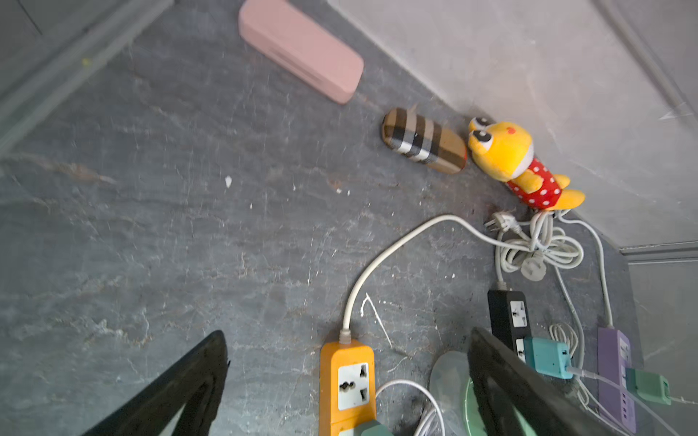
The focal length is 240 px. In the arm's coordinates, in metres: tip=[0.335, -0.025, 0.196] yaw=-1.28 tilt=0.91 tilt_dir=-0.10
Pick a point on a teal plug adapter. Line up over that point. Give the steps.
Teal plug adapter: pixel (549, 358)
Spot straight below the gripper: (269, 320)
Offset right in the image ≈ 0.362 m
Offset up in the image ≈ -0.051 m
Image right, in the arm's axes = (cos(yaw), sin(yaw)) = (cos(-1.28), sin(-1.28)) = (0.287, -0.958)
Image up, in the arm's axes = (-sin(yaw), cos(yaw)) = (0.958, 0.287)
Move = offset right · image right + offset up · image up = 0.362 · (0.287, -0.958) + (-0.051) · (0.958, 0.287) = (0.055, -0.361) m
Goal = tip + move = (0.335, -0.025) + (0.055, -0.361) = (0.390, -0.386) m
Distance to move = √(0.055² + (-0.361)²) = 0.365 m
Lined up to begin with (within 0.02 m)? 0.365 ≥ 0.02, so no
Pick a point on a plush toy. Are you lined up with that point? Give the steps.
Plush toy: pixel (500, 142)
Spot straight below the gripper: (269, 320)
Offset right in the image ≈ 0.327 m
Offset up in the image ≈ 0.246 m
Image right, in the arm's axes = (cos(yaw), sin(yaw)) = (cos(-1.28), sin(-1.28)) = (0.287, -0.958)
Image up, in the arm's axes = (-sin(yaw), cos(yaw)) = (0.958, 0.287)
Move = offset right · image right + offset up · image up = 0.327 · (0.287, -0.958) + 0.246 · (0.958, 0.287) = (0.330, -0.243) m
Goal = tip + move = (0.335, -0.025) + (0.330, -0.243) = (0.665, -0.268) m
Distance to move = √(0.330² + (-0.243)²) = 0.410 m
Lined up (within 0.02 m)? 0.410 ≥ 0.02, so no
